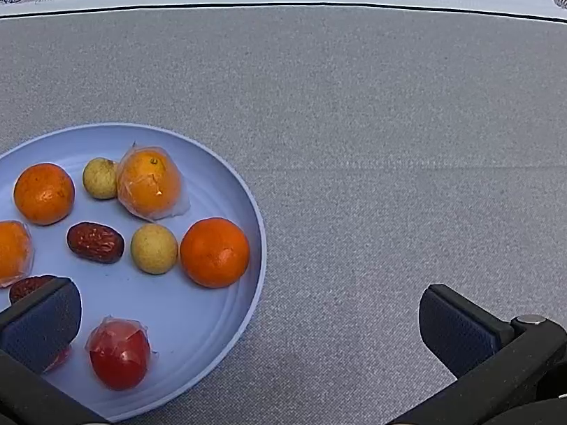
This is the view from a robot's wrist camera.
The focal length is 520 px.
If the robot must leave behind whichever item appears nearer the bottom of the photo, which of the red tomato at (117, 342) or the orange fruit at (214, 248) does it take?
[1] the orange fruit [2] the red tomato
[1]

Suppose the picture is reflected across a vertical line. Would the orange fruit at (214, 248) then sit to the left or right of the red tomato at (117, 342)?
[1] right [2] left
[2]

Which side of centre, right or left, is the only one the red tomato at (117, 342) is absent from?
[1] left [2] right
[2]

